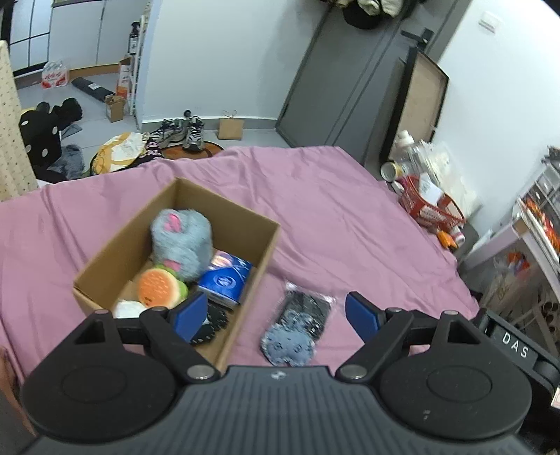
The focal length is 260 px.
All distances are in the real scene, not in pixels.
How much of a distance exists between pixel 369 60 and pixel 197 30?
2.774 feet

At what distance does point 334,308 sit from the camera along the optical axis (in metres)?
0.355

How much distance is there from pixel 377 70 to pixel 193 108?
0.983 meters

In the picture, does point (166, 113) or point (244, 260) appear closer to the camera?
point (244, 260)

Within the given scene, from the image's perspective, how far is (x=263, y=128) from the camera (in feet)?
5.381

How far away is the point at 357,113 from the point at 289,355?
123.7cm

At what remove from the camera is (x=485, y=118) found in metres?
0.685

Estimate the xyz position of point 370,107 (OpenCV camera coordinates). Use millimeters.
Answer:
(455, -614, 1107)

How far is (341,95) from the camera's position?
121.9cm

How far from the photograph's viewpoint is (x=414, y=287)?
17.32 inches

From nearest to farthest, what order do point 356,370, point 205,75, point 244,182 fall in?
point 356,370 → point 244,182 → point 205,75

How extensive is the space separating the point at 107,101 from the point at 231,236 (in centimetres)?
144.2

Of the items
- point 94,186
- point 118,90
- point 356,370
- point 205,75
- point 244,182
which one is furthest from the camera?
point 118,90

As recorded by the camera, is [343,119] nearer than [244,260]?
No

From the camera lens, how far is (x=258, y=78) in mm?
1317

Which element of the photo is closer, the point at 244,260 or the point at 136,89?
the point at 244,260

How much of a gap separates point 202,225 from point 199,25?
1163 millimetres

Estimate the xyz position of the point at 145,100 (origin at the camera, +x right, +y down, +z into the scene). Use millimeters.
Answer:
(-668, -672, 1070)

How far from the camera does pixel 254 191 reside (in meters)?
0.463

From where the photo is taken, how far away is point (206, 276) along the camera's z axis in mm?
305

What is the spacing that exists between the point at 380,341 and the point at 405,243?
512mm

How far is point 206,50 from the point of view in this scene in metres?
1.025

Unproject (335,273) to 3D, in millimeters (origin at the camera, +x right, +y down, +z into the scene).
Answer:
(92, 64, 404)
